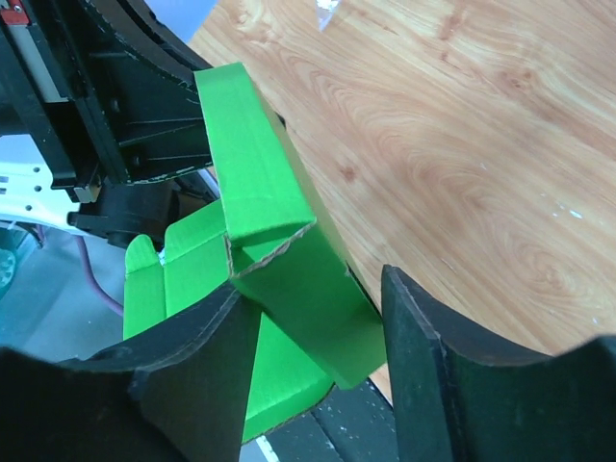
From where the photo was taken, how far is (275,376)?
0.168 metres

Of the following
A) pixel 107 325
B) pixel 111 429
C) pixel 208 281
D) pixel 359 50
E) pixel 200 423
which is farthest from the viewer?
pixel 107 325

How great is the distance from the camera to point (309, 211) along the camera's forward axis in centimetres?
10.7

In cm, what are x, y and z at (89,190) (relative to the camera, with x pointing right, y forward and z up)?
(-9.7, 18.6, 1.8)

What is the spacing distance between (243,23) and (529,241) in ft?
1.431

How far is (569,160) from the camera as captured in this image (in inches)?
12.25

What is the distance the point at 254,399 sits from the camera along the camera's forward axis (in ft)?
0.533

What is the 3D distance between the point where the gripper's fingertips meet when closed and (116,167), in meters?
0.111

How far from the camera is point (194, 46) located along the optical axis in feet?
1.886

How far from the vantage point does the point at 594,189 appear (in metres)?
0.299

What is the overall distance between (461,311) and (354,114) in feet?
0.717

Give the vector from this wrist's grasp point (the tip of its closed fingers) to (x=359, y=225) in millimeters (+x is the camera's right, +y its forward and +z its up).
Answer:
(51, 243, 22)

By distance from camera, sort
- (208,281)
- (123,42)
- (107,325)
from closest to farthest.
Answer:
(123,42)
(208,281)
(107,325)

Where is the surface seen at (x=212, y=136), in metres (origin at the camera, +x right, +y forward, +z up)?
(-0.032, 0.141, 0.032)

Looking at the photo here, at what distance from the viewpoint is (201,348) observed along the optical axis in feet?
0.263

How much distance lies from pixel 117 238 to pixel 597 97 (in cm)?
40.9

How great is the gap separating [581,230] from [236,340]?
0.964 feet

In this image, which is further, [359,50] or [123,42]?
[359,50]

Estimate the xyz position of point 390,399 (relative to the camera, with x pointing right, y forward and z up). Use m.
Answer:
(0.069, 0.343, -0.141)

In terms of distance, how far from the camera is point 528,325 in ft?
0.999

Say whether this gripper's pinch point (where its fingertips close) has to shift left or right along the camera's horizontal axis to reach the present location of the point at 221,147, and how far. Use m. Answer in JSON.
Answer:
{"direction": "left", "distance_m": 0.026}

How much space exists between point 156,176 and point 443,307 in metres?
0.158

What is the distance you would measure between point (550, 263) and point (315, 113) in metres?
0.271

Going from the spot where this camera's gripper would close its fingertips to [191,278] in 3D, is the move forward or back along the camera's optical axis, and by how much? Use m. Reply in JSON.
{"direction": "forward", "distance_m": 0.083}

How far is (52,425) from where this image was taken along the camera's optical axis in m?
0.042

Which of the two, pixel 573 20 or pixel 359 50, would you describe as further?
pixel 359 50

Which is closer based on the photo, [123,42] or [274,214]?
[274,214]
